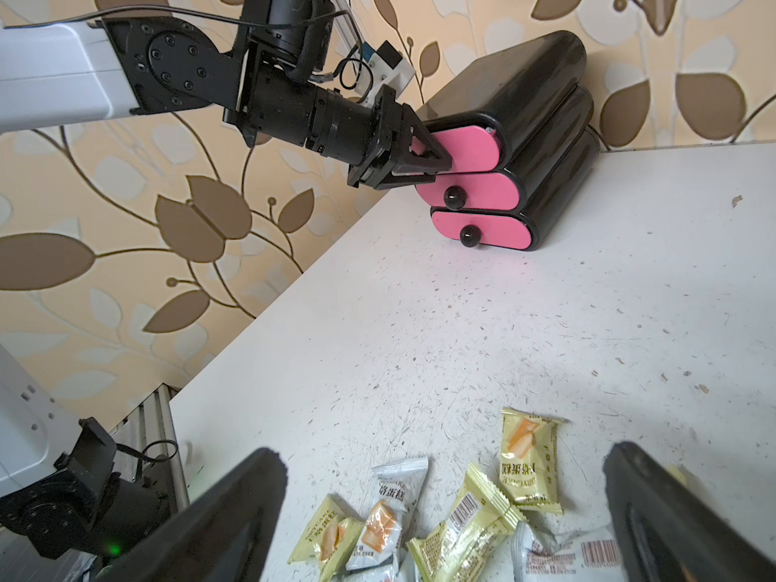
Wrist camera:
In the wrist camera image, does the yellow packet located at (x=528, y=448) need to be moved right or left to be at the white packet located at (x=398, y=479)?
left
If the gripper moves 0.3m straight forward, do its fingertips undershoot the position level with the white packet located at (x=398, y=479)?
nope
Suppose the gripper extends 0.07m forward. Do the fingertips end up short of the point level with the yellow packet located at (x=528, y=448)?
yep
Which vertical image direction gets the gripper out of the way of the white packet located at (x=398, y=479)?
up
